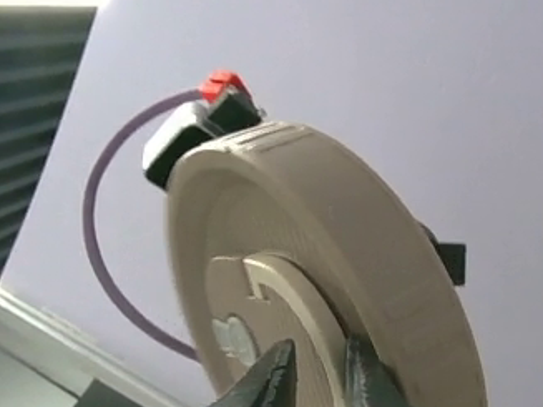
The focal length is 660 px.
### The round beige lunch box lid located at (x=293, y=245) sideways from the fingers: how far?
6 millimeters to the left

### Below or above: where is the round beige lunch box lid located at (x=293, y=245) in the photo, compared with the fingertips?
above

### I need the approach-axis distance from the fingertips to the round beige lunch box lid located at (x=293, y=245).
24 millimeters

